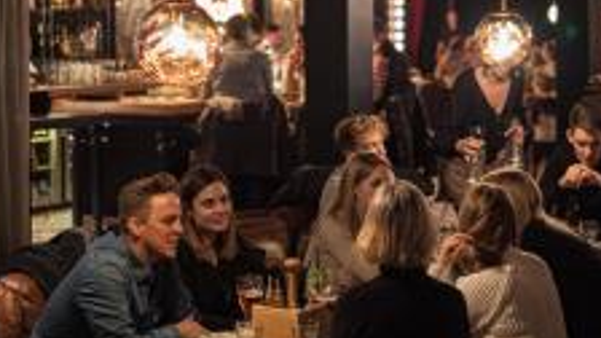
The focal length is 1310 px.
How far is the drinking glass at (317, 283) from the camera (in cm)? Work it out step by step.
Endpoints: (315, 263), (315, 303)
True span ≈ 13.7 cm
Span in pixels = 303 − 263 = 40 px
Distance from the camera = focal length × true span ÷ span in pixels = 1310 × 13.7 ÷ 40 = 448.7 cm
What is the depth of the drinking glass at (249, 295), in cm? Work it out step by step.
Endpoints: (252, 274), (248, 321)
True span ≈ 15.7 cm
Span in pixels = √((252 − 248)² + (321 − 274)²) = 47 px
Distance from the camera = focal length × true span ÷ span in pixels = 1310 × 15.7 ÷ 47 = 437.6 cm
